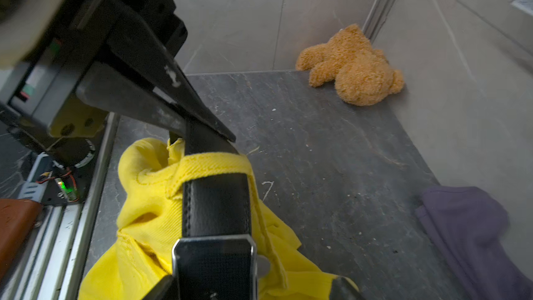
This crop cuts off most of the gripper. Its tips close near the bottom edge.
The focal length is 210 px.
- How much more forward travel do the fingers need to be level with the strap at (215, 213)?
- 2.1 centimeters
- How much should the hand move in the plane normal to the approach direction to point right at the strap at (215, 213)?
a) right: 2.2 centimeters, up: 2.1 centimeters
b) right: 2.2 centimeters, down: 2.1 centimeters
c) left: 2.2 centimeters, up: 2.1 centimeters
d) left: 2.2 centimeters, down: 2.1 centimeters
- c
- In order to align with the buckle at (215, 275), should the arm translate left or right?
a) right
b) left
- b
